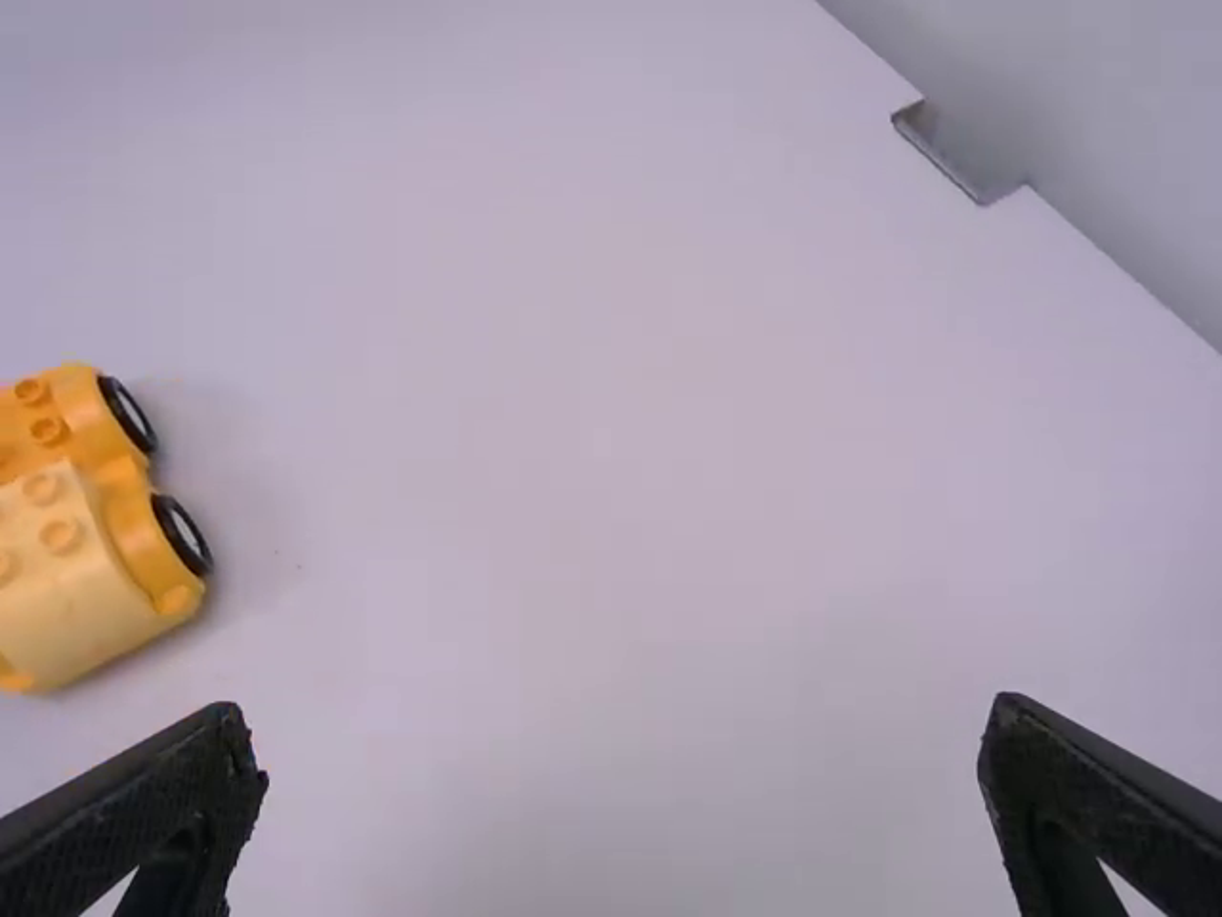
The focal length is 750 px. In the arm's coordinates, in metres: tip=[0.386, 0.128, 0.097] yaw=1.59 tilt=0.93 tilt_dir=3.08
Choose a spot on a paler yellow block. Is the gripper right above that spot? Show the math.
Paler yellow block: at (63, 572)
Spot straight below the gripper: (573, 802)
Offset right in the image ~ -0.134 m
Offset up in the image ~ 0.052 m
Image right, in the arm's axes = (cos(yaw), sin(yaw)) = (cos(1.59), sin(1.59)) = (-0.019, 1.000)
Image up, in the arm's axes = (-sin(yaw), cos(yaw)) = (-1.000, -0.019)
Move = offset right * image right + offset up * image up = -0.134 * (-0.019, 1.000) + 0.052 * (-1.000, -0.019) = (-0.049, -0.135) m
Target = tip + move = (0.386, 0.128) + (-0.049, -0.135) = (0.337, -0.007) m
Distance to move = sqrt((-0.049)**2 + (-0.135)**2) = 0.144 m
Lined up (within 0.02 m)? 0.144 >= 0.02, so no
